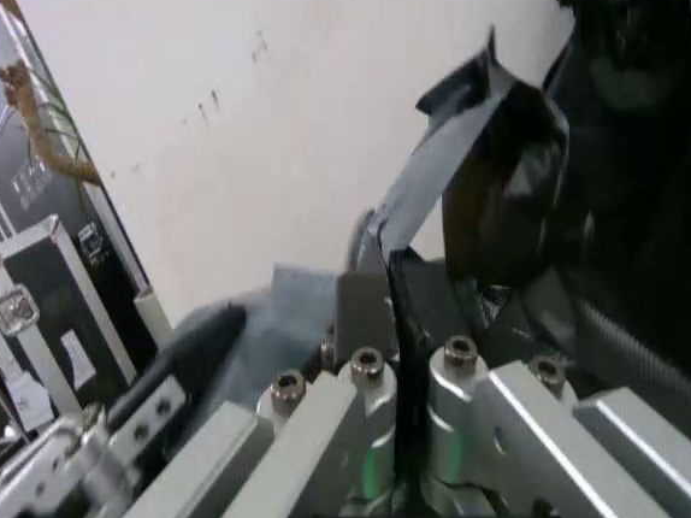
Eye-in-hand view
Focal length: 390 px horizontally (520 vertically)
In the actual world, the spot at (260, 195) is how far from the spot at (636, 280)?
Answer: ~16.7 in
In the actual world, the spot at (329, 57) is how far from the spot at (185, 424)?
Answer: ~13.3 in
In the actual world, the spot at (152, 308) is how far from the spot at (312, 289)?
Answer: ~42.0 in
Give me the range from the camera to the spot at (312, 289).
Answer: The depth is 7.1 in.
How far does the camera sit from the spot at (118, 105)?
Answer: I'd estimate 24.2 in.
